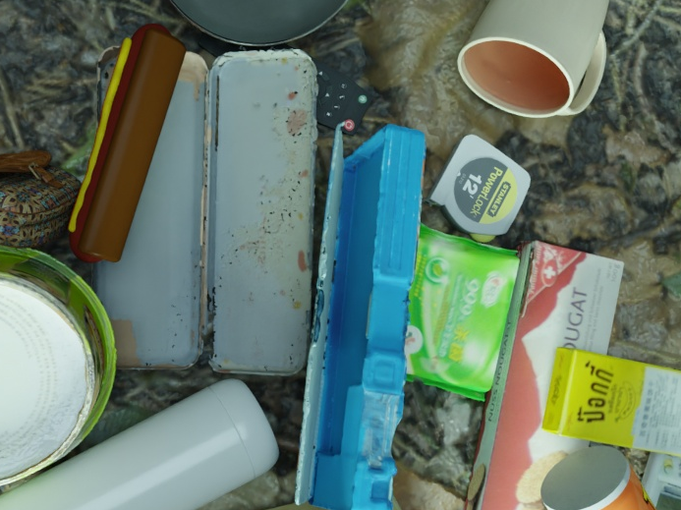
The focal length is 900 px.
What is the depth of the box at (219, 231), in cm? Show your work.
Endpoints: (232, 53), (221, 372)
Physical size ≈ 21.5 cm
Size in the image = √((232 − 221)² + (372 − 53)²) = 319 px
Distance = focal length × physical size / size in the image = 900 × 21.5 / 319 = 60.7 cm
